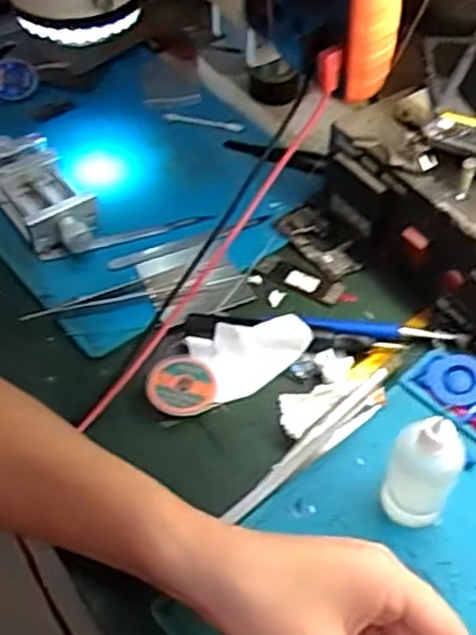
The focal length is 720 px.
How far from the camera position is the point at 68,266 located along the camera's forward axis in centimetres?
53.6

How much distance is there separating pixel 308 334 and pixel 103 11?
24.5 centimetres

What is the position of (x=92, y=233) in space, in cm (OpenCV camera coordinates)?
(-11.0, -6.3, 54.7)

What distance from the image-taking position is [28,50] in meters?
0.74

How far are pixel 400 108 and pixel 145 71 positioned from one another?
0.30 m

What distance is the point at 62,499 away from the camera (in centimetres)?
35.1

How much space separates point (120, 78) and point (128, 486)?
461 mm

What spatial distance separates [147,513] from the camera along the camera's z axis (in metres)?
0.33

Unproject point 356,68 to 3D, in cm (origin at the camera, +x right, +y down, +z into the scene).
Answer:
(6.6, -13.9, 40.8)

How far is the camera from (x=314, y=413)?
1.466 ft

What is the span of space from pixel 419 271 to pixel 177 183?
0.21m

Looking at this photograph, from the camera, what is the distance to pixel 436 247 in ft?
1.55

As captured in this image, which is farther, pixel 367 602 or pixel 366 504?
pixel 366 504

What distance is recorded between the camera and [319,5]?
41.9cm

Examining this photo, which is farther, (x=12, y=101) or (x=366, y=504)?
(x=12, y=101)

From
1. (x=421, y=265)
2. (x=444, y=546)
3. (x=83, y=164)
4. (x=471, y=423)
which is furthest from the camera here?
(x=83, y=164)

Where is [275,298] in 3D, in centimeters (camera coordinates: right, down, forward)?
(2.7, -1.3, 51.9)

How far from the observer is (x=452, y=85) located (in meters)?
0.49

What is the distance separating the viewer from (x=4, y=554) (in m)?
1.10

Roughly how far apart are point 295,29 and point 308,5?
2.4cm

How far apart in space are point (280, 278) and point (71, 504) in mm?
244

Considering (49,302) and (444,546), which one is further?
(49,302)

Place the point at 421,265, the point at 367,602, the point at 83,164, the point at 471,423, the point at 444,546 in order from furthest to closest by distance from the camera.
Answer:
the point at 83,164, the point at 421,265, the point at 471,423, the point at 444,546, the point at 367,602
